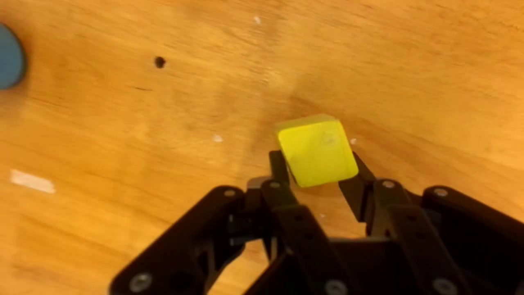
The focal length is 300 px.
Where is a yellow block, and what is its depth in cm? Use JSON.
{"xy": [315, 148], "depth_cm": 14.1}
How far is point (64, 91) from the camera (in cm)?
25.6
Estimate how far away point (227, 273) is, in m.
0.280
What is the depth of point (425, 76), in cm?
22.6
